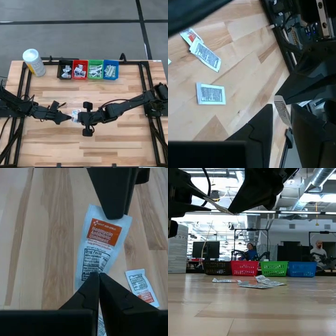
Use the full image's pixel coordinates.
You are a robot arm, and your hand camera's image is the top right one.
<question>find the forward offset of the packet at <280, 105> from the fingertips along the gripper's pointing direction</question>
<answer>About 0.035m</answer>
